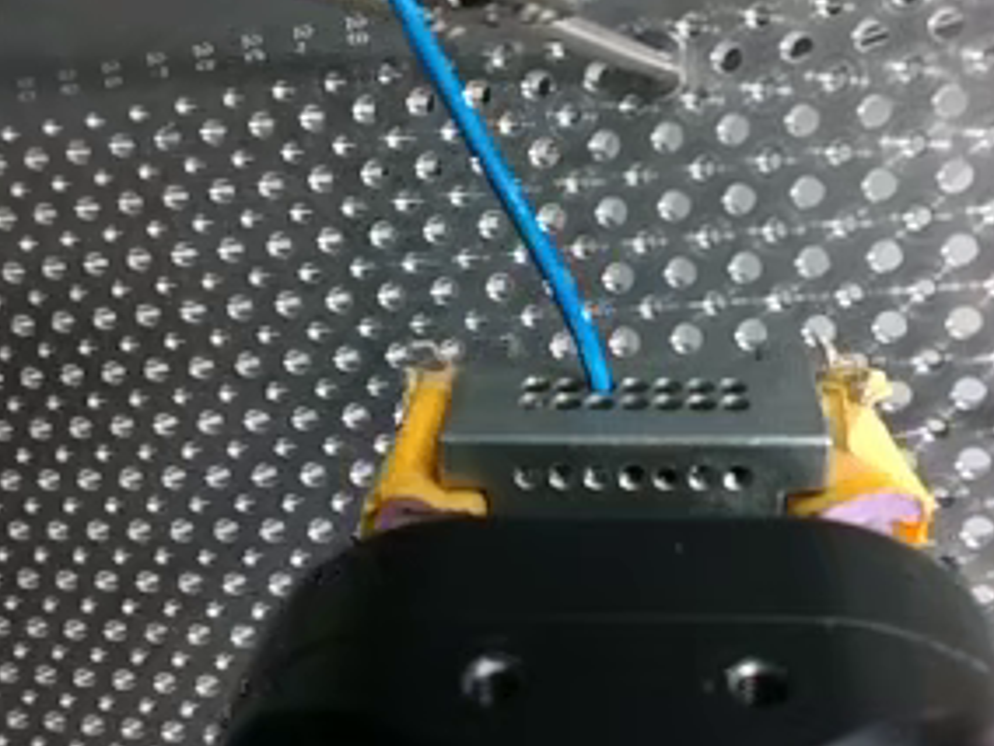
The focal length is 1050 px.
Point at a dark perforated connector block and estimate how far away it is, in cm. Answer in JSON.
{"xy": [701, 443], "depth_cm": 11.1}
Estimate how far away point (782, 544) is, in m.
0.09
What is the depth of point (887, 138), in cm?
29.2
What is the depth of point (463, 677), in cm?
7.3
